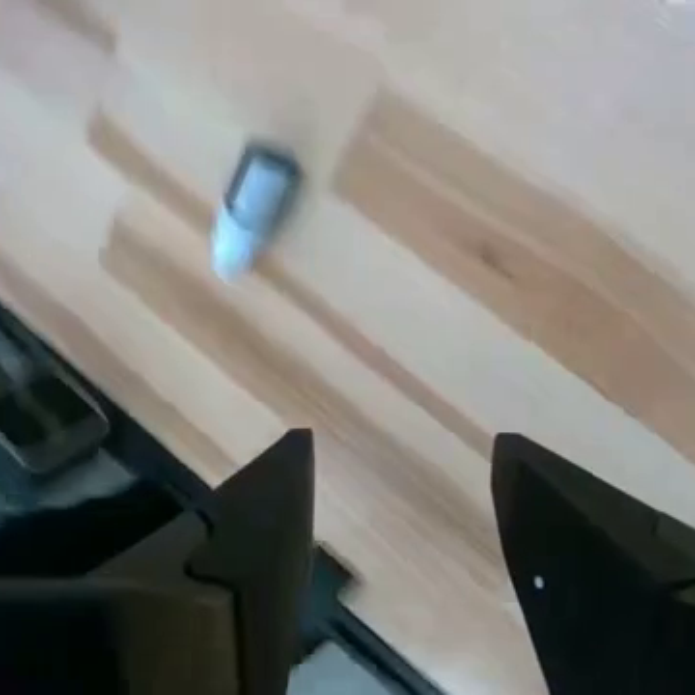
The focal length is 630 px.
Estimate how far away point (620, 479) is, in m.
0.20
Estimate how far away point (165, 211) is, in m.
0.24
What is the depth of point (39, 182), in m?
0.27
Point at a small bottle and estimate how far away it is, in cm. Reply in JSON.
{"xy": [250, 203], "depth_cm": 21.6}
